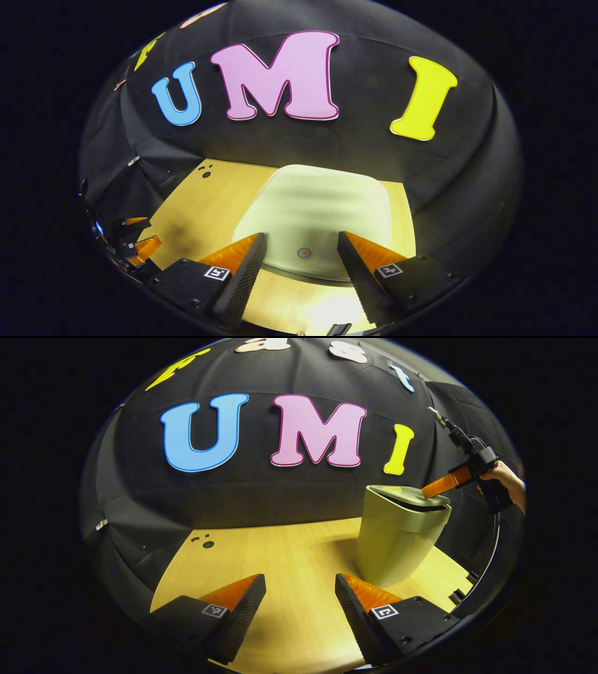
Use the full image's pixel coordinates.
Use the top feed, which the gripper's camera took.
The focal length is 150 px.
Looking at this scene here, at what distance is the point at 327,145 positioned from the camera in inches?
18.77

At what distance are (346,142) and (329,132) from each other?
0.205 feet

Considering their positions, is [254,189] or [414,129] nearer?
[414,129]

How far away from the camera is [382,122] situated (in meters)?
0.349

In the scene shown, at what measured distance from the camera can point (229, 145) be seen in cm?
59.6

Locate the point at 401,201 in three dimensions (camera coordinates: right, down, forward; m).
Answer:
(0.403, 0.127, 0.492)

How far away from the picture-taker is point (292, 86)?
0.324m

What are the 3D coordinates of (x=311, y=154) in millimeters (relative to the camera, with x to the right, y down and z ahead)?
(44, -73, 544)

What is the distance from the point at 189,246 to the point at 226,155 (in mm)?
506

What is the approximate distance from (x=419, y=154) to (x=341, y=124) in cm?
30.1

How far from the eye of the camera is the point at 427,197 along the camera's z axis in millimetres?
511

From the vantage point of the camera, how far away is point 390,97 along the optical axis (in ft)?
0.924

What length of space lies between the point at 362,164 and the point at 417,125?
0.262 m

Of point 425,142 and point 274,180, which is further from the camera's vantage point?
point 425,142

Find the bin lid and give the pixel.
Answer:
[317,205]

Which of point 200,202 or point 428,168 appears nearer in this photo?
point 428,168

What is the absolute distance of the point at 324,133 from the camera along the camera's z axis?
441 millimetres

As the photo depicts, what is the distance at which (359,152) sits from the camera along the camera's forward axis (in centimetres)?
47.2
